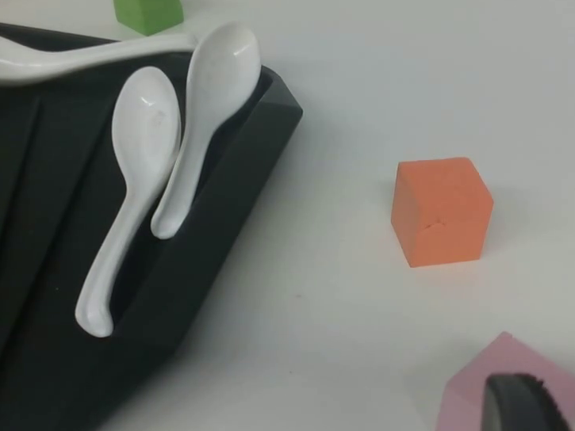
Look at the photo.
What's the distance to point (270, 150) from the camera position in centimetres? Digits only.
35.4
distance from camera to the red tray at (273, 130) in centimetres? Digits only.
not in view
